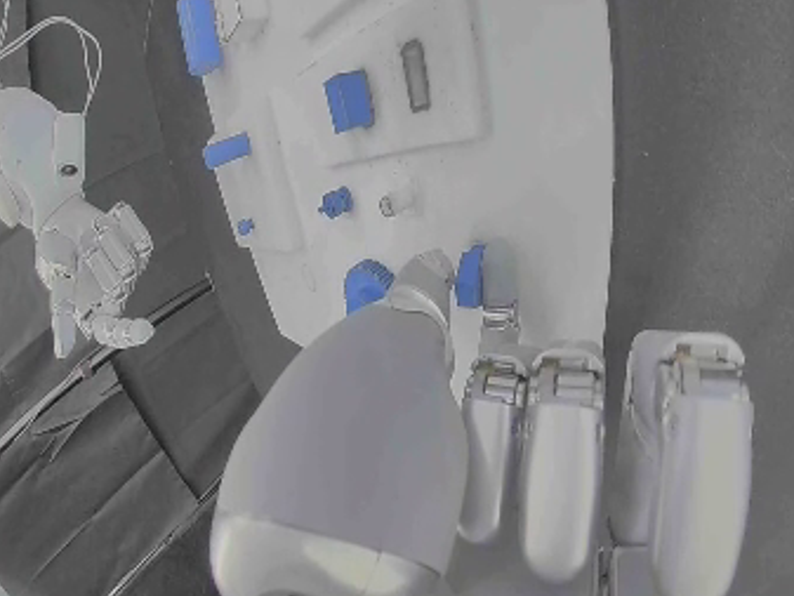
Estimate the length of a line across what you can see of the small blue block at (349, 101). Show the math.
Actual size ~ 2.2 cm
Edges: (344, 75), (355, 128)
Apparent size = sqrt((355 - 344)**2 + (128 - 75)**2) = 54 px
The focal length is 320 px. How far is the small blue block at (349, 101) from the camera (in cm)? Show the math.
Distance from the camera = focal length * actual size / apparent size = 320 * 2.2 / 54 = 13.0 cm
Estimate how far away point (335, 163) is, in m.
0.18
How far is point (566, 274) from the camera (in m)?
0.13
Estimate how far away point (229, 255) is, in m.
0.44
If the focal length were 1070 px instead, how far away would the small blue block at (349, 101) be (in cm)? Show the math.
Distance from the camera = focal length * actual size / apparent size = 1070 * 2.2 / 54 = 43.6 cm
